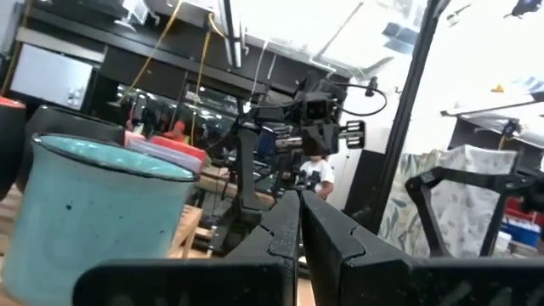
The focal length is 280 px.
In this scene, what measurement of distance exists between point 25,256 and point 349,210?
18.554 feet

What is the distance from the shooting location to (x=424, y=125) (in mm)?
3687

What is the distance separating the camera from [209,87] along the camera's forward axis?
532.8 cm

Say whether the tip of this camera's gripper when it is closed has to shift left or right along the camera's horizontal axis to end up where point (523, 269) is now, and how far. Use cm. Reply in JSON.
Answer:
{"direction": "right", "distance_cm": 2.2}

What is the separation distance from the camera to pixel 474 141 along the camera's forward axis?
12.578 ft

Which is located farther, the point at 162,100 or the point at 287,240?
the point at 162,100

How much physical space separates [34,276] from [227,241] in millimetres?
665

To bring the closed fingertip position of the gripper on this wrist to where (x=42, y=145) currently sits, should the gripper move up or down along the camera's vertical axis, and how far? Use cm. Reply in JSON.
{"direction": "up", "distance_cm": 2.5}

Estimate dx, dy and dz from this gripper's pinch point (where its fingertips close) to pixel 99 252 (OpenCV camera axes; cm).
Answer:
(-11.3, 3.8, 5.1)

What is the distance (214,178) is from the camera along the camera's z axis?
7.411 ft

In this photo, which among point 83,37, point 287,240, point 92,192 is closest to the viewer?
point 287,240

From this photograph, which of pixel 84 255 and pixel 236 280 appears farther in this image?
pixel 84 255

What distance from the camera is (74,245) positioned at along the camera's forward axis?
0.513 ft

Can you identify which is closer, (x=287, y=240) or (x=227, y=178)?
(x=287, y=240)

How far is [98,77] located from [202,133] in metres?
2.074

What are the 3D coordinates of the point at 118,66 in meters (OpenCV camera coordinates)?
(-2.825, -1.620, 4.949)

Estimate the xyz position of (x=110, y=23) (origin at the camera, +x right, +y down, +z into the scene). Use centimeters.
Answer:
(-292.6, -236.4, 484.8)

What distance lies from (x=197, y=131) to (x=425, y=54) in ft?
16.239

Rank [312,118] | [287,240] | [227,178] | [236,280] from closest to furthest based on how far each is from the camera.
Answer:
[236,280] → [287,240] → [312,118] → [227,178]

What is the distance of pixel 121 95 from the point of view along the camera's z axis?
4.986 m

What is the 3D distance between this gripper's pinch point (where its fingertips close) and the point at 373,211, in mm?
776

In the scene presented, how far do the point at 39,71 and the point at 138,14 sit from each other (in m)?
1.956

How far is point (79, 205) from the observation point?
0.508 feet

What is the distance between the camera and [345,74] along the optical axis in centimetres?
481.6

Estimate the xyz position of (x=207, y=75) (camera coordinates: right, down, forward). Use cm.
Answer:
(-127.2, -154.7, 525.7)

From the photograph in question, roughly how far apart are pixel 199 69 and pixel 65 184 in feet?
17.976

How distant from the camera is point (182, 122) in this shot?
17.226ft
